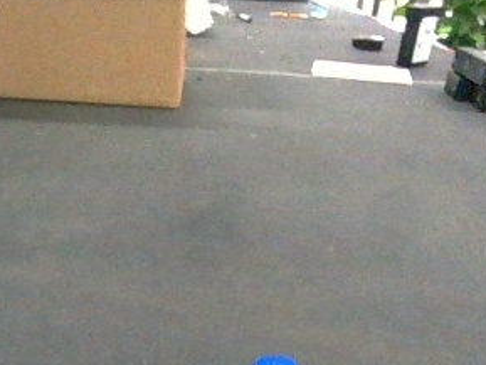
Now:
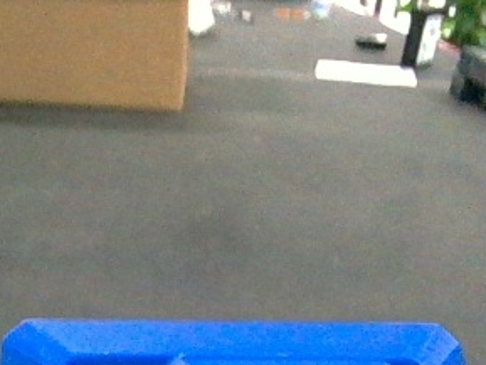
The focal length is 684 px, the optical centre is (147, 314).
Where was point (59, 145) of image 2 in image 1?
[58, 140]
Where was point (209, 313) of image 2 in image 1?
[205, 299]
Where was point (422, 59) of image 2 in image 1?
[418, 58]
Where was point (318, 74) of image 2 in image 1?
[315, 73]
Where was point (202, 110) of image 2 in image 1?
[199, 106]
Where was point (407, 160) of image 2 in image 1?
[402, 155]
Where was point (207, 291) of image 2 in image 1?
[204, 278]
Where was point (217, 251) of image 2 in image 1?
[214, 240]
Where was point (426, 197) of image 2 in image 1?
[420, 190]
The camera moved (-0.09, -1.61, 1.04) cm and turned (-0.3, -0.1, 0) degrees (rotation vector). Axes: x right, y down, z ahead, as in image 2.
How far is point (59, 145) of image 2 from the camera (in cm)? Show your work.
Match in image 1: (58, 140)
Lens distortion: small
Without the rotation = (58, 140) rotated by (0.3, 0.1, 0) degrees = (59, 136)
Disparity in y = 136 − 145 = -9 px, too small to triangulate
Depth ≈ 97.3 cm
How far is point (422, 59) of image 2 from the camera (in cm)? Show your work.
Match in image 1: (418, 58)
Lens distortion: small
Without the rotation = (418, 58) rotated by (0.3, 0.1, 0) degrees = (420, 54)
Disparity in y = 54 − 59 = -5 px, too small to triangulate
Depth ≈ 160.6 cm
